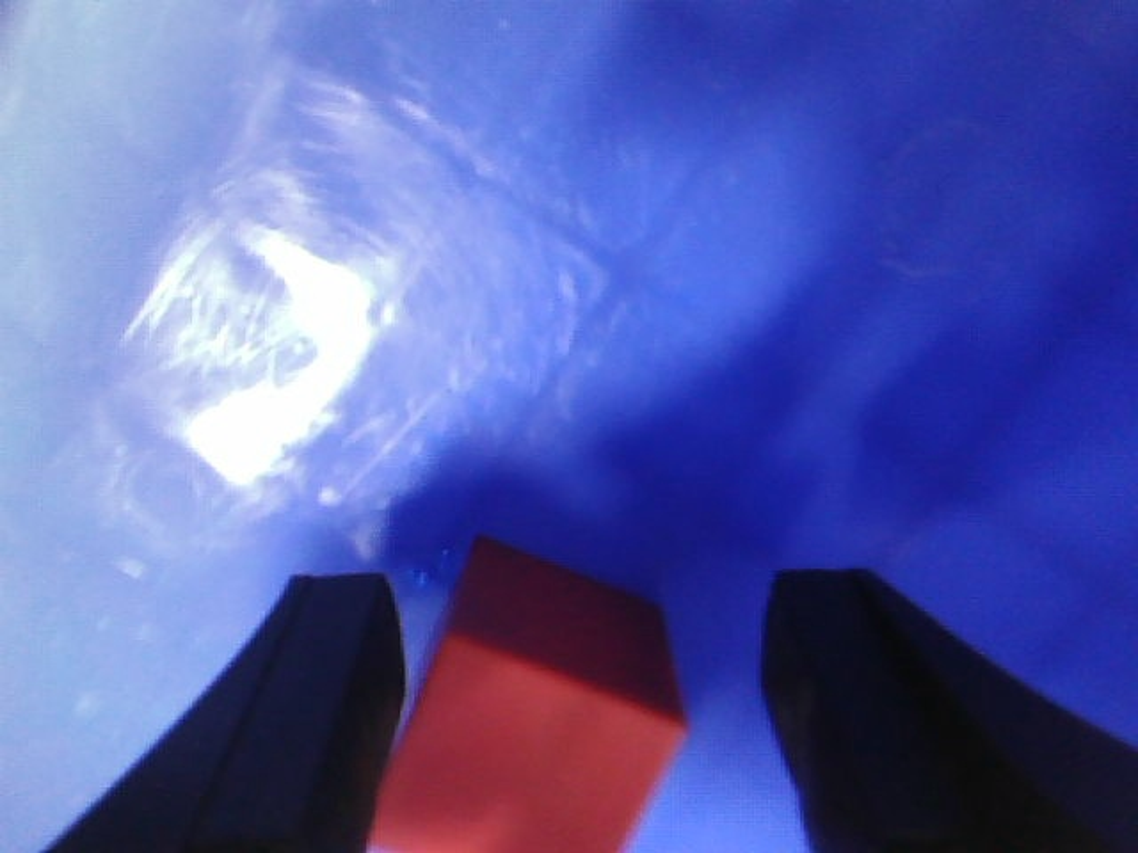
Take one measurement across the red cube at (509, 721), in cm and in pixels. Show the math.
Actual span ≈ 3.6 cm
Edge pixels: (424, 689), (658, 779)
Span in pixels = √((658 − 424)² + (779 − 689)²) = 251 px
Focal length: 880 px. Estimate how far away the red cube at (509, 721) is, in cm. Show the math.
Depth = focal length × actual span ÷ span in pixels = 880 × 3.6 ÷ 251 = 12.6 cm
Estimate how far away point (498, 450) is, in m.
0.153
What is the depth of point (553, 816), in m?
0.126
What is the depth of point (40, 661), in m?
0.156
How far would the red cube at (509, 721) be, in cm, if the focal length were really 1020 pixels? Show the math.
Depth = focal length × actual span ÷ span in pixels = 1020 × 3.6 ÷ 251 = 14.6 cm
